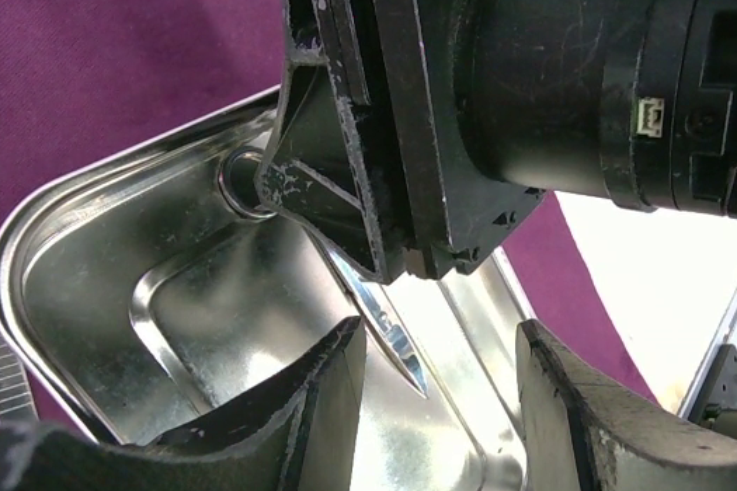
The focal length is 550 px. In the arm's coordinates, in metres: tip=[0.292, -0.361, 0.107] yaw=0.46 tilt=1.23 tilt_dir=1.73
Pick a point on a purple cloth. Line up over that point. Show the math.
Purple cloth: at (120, 38)
Spot straight below the gripper: (295, 354)
Offset right in the picture ≈ -0.078 m
Offset up in the picture ≈ 0.102 m
Picture right, in the arm's axes = (cos(yaw), sin(yaw)) = (cos(0.46), sin(0.46)) = (0.896, 0.444)
Picture up, in the arm's axes = (-sin(yaw), cos(yaw)) = (-0.444, 0.896)
Move = offset right × picture right + offset up × picture up = -0.078 × (0.896, 0.444) + 0.102 × (-0.444, 0.896) = (-0.115, 0.057) m
New position = tip + move = (0.292, -0.361) + (-0.115, 0.057) = (0.177, -0.304) m
Distance to move = √((-0.115)² + 0.057²) = 0.128 m
Lined up before the move (within 0.02 m)? 0.128 ≥ 0.02, so no
